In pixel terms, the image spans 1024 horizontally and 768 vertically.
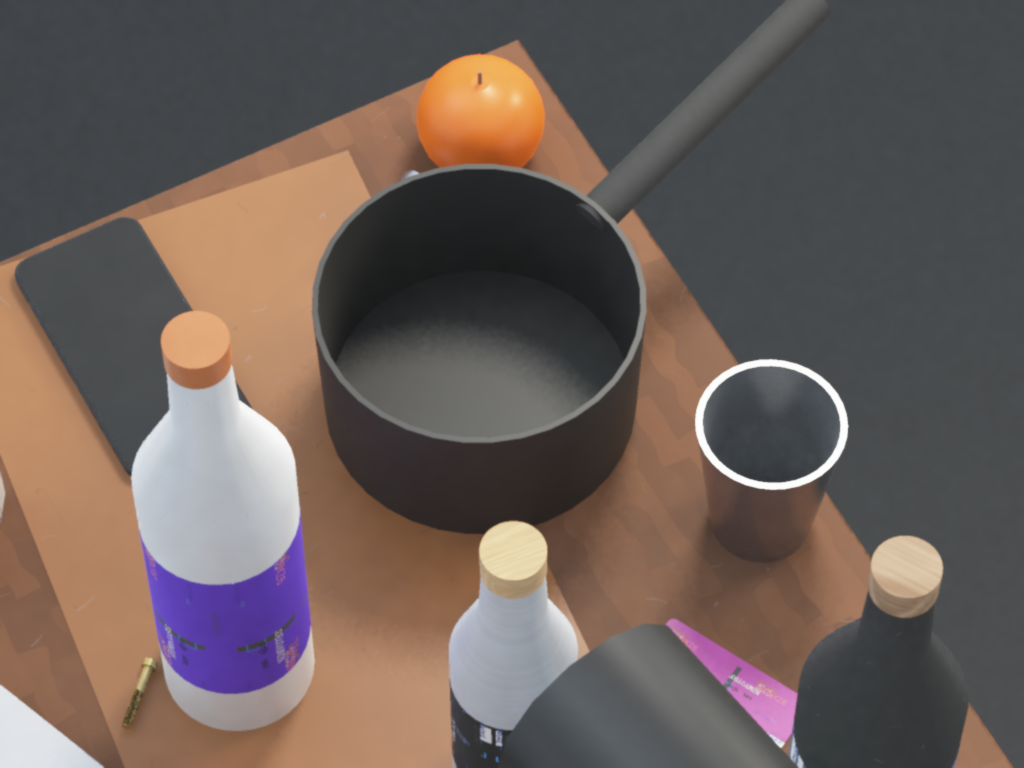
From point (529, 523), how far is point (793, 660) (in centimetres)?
15.5

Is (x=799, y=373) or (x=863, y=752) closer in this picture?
(x=863, y=752)

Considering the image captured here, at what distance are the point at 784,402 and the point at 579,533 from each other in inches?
5.07

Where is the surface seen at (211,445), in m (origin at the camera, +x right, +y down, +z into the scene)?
(-0.135, 0.028, 1.638)

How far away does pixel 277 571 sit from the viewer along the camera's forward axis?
67.51 inches

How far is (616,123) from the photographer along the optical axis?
3.158m

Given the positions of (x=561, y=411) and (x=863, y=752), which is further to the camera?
(x=561, y=411)

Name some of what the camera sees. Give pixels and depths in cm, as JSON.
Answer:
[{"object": "bottle", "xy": [884, 676], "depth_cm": 158.0}]

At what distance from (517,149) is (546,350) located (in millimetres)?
113

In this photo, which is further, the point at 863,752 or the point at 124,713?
the point at 124,713

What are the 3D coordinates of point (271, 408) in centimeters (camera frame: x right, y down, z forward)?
(-12.7, 1.3, 192.9)

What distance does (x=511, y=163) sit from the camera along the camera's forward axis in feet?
6.478

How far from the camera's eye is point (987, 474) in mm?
2968

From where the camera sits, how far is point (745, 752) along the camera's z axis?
133.3cm

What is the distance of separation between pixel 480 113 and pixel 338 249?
0.429 ft

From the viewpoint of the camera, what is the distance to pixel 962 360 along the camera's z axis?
3.027 metres

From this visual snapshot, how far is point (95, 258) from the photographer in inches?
77.57

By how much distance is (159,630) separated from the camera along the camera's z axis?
178.3 cm
